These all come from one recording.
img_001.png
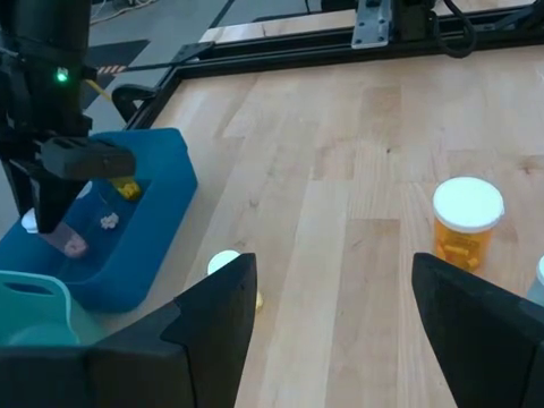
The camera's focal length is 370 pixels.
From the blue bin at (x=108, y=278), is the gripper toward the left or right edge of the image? right
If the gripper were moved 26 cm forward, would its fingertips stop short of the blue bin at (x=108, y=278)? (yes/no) No
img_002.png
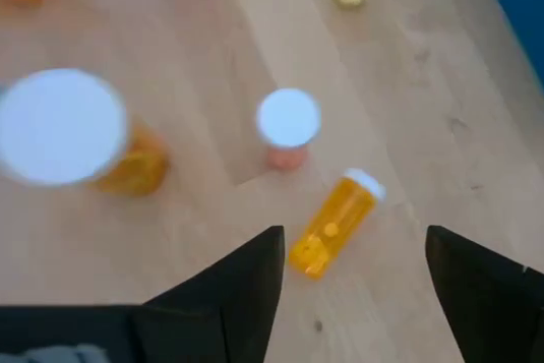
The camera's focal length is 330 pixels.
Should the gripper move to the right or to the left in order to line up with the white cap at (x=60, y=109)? left
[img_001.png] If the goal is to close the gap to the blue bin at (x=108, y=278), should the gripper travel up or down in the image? down
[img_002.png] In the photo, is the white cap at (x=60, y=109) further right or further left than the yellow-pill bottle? left
